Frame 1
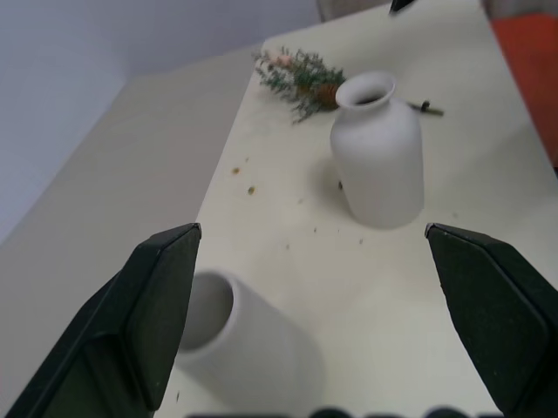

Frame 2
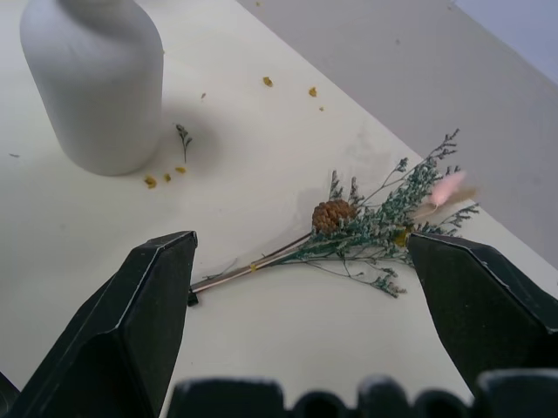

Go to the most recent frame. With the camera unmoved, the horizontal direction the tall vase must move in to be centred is right.
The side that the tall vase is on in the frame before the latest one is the right.
